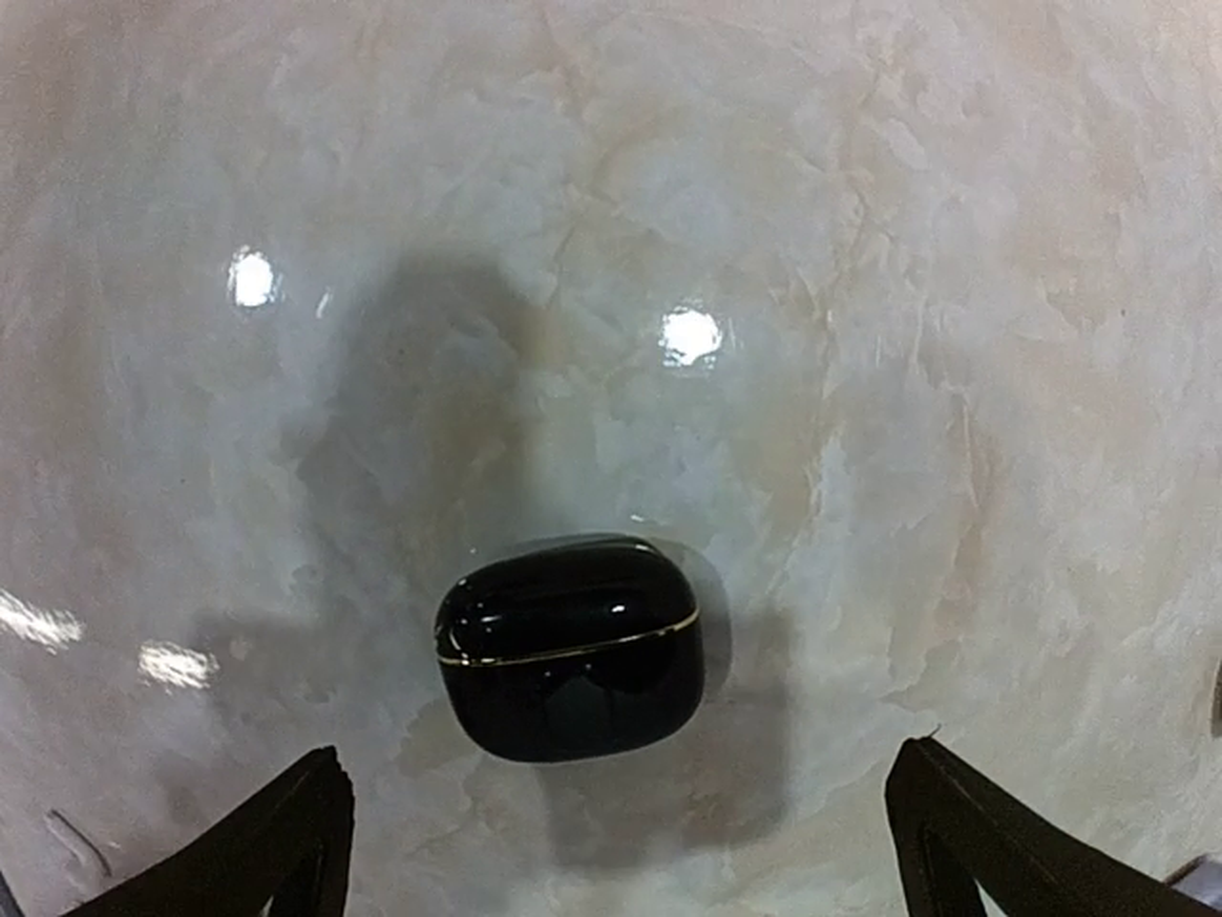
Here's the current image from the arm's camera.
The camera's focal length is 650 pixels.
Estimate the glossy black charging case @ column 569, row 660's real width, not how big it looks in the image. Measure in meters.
Close to 0.052 m.
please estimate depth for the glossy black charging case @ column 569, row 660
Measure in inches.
4.7 in, roughly.
